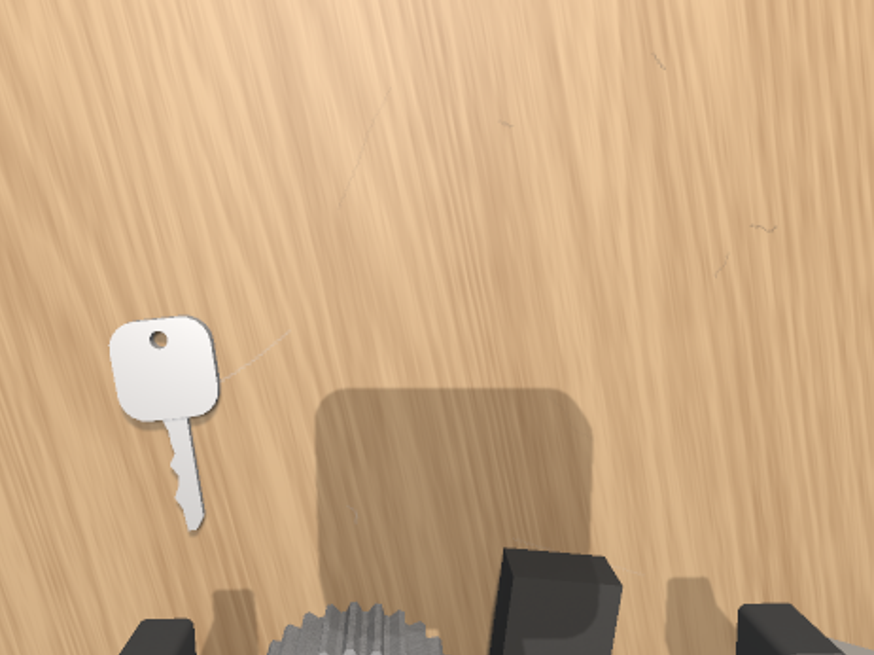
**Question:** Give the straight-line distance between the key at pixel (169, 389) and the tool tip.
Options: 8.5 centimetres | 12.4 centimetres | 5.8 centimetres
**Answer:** 8.5 centimetres

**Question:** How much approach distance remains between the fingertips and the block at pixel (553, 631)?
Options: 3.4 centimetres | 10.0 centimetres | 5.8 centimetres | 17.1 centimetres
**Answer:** 3.4 centimetres

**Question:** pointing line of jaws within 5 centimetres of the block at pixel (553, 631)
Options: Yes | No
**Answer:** Yes

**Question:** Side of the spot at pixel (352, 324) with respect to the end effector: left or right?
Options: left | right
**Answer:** left

